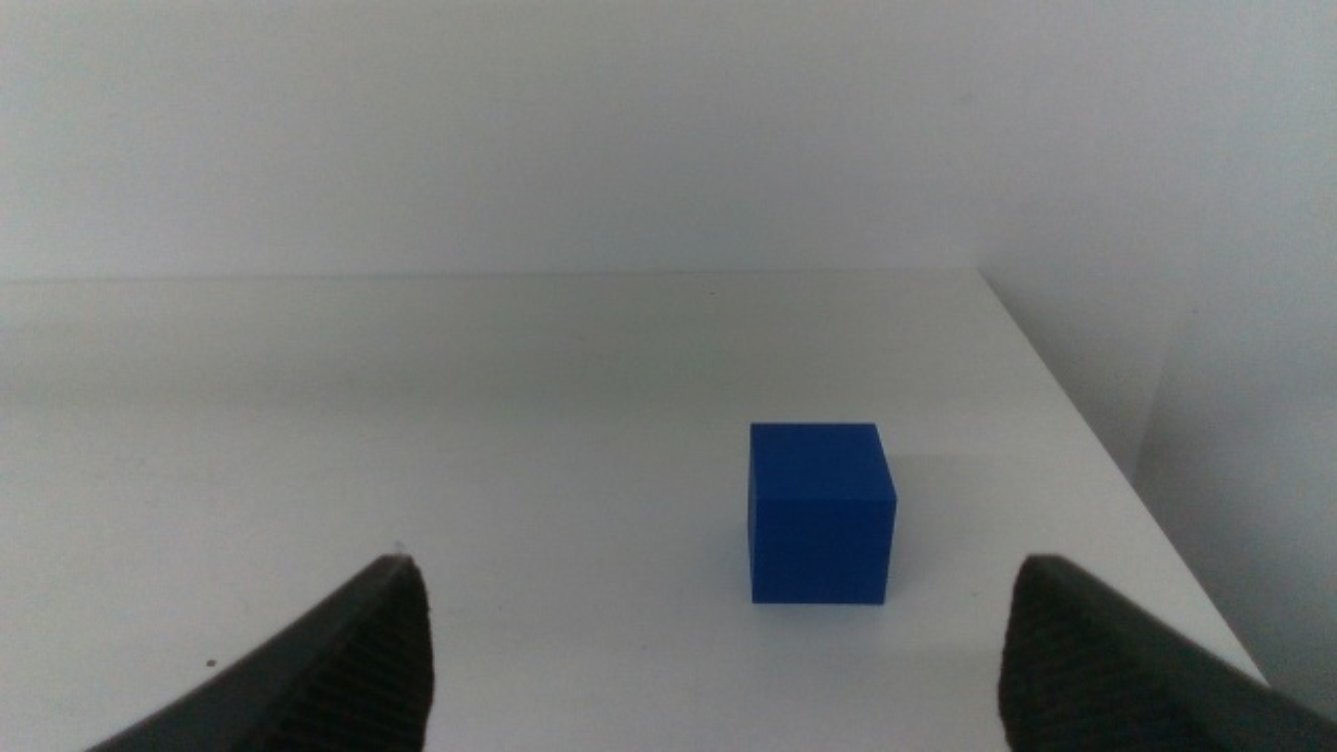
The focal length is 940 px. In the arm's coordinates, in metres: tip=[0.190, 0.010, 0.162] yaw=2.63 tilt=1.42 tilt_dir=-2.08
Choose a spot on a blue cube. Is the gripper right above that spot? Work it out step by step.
Blue cube: pixel (819, 517)
Spot straight below the gripper: below the image
Offset right in the image ≈ 0.047 m
Offset up in the image ≈ 0.179 m
Image right, in the arm's axes = (cos(yaw), sin(yaw)) = (cos(2.63), sin(2.63)) = (-0.872, 0.490)
Image up, in the arm's axes = (-sin(yaw), cos(yaw)) = (-0.490, -0.872)
Move = offset right × image right + offset up × image up = 0.047 × (-0.872, 0.490) + 0.179 × (-0.490, -0.872) = (-0.129, -0.133) m
Target = tip + move = (0.190, 0.010) + (-0.129, -0.133) = (0.061, -0.123) m
Distance to move = √((-0.129)² + (-0.133)²) = 0.185 m
Lined up (within 0.02 m)? 0.185 ≥ 0.02, so no
